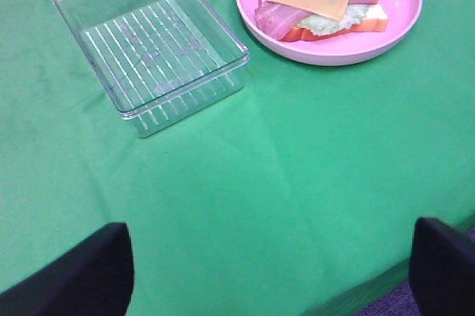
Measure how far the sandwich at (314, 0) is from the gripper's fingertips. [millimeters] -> The fingertips are 390 mm from the sandwich at (314, 0).
